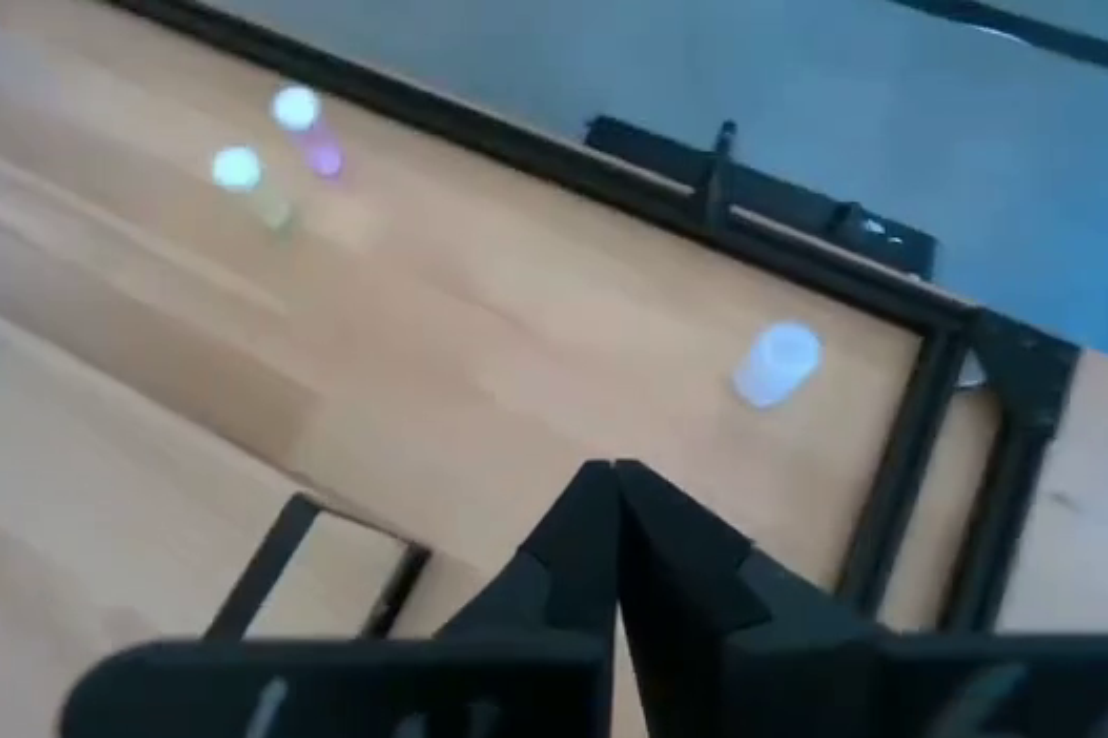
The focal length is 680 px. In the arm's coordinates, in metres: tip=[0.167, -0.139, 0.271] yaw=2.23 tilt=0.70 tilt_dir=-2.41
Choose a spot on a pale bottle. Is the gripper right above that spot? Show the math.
Pale bottle: at (776, 362)
Going straight down, the gripper lands at: (598, 574)
Error right in the picture ≈ 0.096 m
Error up in the picture ≈ 0.104 m
Picture right, in the arm's axes = (cos(yaw), sin(yaw)) = (cos(2.23), sin(2.23)) = (-0.612, 0.790)
Picture up, in the arm's axes = (-sin(yaw), cos(yaw)) = (-0.790, -0.612)
Move = error right · picture right + error up · picture up = 0.096 · (-0.612, 0.790) + 0.104 · (-0.790, -0.612) = (-0.141, 0.012) m
Goal = tip + move = (0.167, -0.139) + (-0.141, 0.012) = (0.026, -0.127) m
Distance to move = √((-0.141)² + 0.012²) = 0.142 m
Lined up (within 0.02 m)? 0.142 ≥ 0.02, so no
